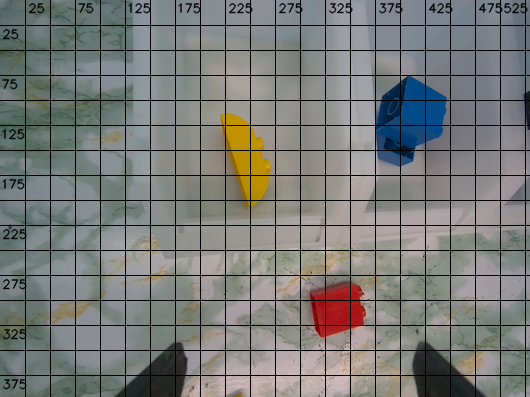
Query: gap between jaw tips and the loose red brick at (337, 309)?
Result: 0.120 meters
